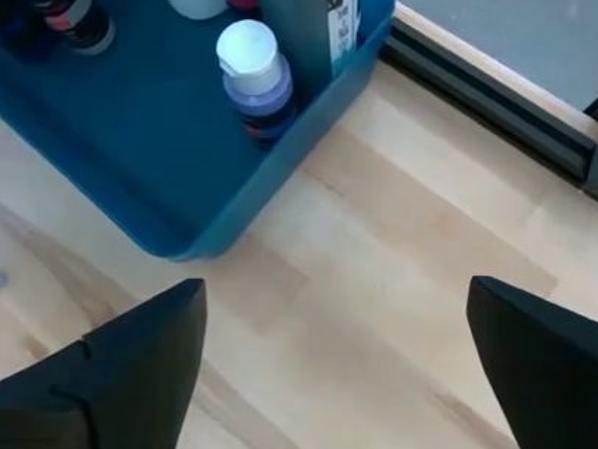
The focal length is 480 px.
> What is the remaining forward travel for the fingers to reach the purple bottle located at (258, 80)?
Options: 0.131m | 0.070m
0.131m
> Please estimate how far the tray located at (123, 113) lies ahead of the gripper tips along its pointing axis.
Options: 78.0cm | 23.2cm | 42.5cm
23.2cm
